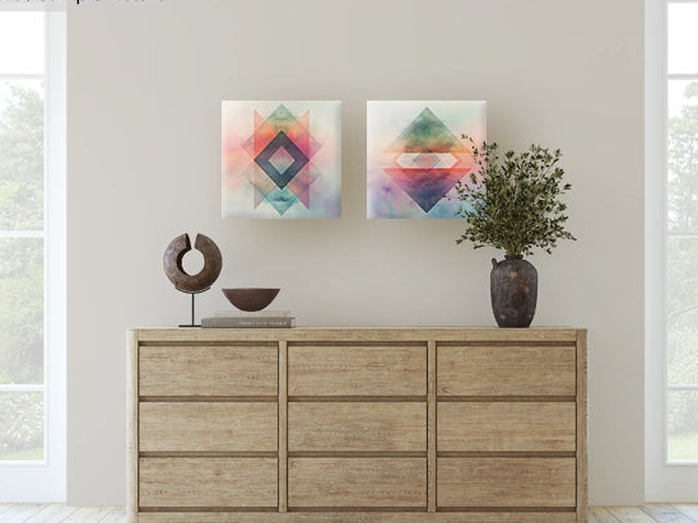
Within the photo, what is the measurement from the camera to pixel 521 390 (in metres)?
3.45

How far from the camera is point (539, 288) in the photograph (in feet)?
12.8

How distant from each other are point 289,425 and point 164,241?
3.28 feet

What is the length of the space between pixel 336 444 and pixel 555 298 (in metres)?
1.15

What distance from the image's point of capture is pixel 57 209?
159 inches

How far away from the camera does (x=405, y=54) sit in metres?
3.91

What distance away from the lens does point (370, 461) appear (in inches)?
135

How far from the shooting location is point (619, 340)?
388 cm

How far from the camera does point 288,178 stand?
3.81m

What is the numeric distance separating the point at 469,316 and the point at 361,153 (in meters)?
0.83

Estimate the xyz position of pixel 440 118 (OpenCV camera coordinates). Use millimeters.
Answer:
(374, -586, 3802)

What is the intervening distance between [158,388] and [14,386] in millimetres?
928

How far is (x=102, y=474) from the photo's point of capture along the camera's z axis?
152 inches

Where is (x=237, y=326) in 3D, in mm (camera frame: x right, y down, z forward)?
(-426, 248, 3533)

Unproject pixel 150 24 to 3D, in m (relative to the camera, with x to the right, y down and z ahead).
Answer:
(-0.84, -1.00, 3.92)

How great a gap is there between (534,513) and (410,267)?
1.11 meters

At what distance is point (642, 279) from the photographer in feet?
12.7

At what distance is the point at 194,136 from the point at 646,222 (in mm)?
1985
